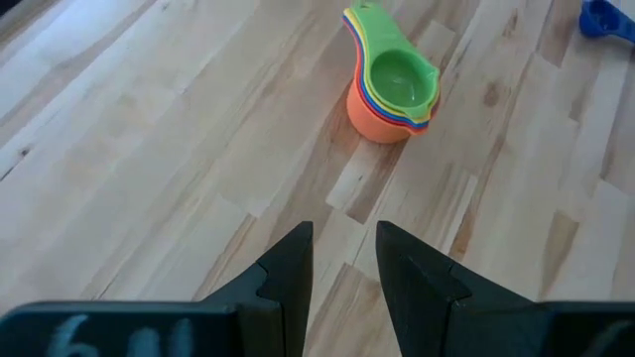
The lateral correction needed for the small green plastic measuring cup is to the right.
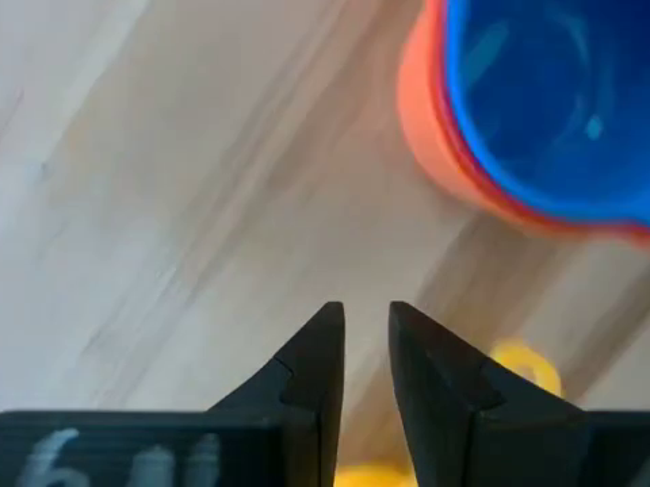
The lateral correction needed for the blue cup is to the right.
